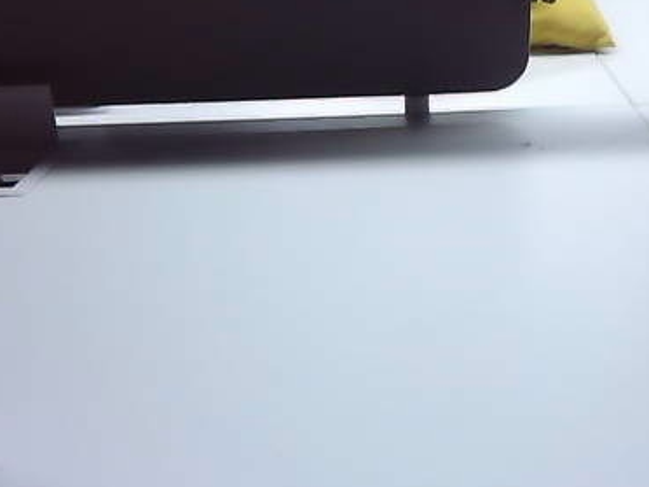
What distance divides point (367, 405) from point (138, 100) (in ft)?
1.509

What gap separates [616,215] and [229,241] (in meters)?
0.262

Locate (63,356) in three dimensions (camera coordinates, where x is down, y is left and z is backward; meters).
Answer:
(0.059, 0.135, -0.438)

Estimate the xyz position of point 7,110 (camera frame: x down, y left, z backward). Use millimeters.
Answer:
(-115, 271, -724)

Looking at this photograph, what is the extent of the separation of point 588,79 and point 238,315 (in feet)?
1.699

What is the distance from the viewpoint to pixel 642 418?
345mm

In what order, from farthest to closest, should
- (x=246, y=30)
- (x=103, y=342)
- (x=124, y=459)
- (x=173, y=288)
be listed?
(x=246, y=30) → (x=173, y=288) → (x=103, y=342) → (x=124, y=459)

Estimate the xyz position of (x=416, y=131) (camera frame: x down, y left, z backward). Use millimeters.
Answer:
(-100, -81, -700)

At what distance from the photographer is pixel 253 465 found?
1.142ft

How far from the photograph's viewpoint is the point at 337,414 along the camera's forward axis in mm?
371

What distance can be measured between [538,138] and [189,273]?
12.78 inches

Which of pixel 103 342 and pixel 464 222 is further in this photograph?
pixel 464 222

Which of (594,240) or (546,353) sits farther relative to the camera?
(594,240)

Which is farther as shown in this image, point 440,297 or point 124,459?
point 440,297

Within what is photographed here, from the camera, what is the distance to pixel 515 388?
374 mm

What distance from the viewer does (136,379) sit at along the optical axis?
1.351 ft

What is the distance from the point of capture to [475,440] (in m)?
0.345

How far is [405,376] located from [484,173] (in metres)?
0.259

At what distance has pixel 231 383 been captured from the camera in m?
0.401

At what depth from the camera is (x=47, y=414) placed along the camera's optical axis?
39.5 centimetres

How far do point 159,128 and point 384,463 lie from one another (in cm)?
49.4

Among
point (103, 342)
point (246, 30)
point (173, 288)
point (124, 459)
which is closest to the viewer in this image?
point (124, 459)

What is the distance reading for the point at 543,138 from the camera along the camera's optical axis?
0.659 metres
